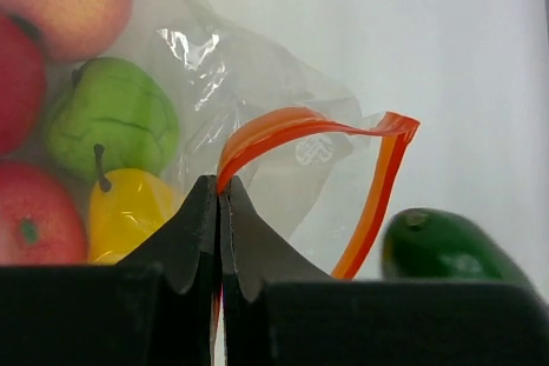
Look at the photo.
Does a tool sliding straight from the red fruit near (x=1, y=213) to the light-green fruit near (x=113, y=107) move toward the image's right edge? yes
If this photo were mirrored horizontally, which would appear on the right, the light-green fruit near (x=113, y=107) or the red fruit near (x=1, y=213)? the red fruit
